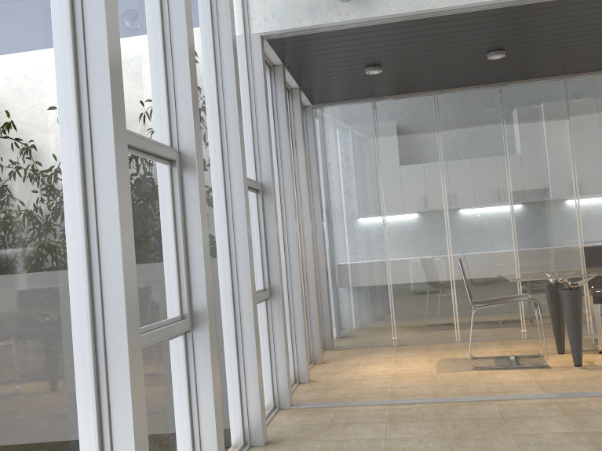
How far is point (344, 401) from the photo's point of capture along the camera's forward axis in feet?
16.3

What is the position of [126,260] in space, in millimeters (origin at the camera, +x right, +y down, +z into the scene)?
(-577, 114, 2289)

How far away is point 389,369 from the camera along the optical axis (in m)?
6.19

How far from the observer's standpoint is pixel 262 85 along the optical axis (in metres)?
5.00

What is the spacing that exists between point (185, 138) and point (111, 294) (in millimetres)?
1122

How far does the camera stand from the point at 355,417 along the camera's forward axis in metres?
4.53

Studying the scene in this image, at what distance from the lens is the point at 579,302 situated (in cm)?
564

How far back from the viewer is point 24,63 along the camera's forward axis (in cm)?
197

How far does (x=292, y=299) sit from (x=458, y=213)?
2514mm

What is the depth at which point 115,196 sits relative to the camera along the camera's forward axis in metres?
2.26

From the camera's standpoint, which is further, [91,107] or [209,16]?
[209,16]

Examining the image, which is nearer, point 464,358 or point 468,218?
point 464,358

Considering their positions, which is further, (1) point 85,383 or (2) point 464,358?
(2) point 464,358

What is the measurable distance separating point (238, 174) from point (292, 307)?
6.71 feet

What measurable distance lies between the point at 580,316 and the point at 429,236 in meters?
2.16

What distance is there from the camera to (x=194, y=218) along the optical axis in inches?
125

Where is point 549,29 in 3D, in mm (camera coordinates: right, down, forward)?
(1963, -1555, 5560)

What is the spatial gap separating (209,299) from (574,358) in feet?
12.1

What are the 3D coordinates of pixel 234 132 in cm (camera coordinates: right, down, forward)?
(-39, -55, 409)

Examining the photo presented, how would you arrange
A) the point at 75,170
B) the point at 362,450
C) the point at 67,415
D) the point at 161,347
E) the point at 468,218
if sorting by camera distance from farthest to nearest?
the point at 468,218, the point at 362,450, the point at 161,347, the point at 75,170, the point at 67,415

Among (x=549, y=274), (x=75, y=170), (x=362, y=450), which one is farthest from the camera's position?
(x=549, y=274)

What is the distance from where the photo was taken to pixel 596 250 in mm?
6733

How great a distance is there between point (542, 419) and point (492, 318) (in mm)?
3285
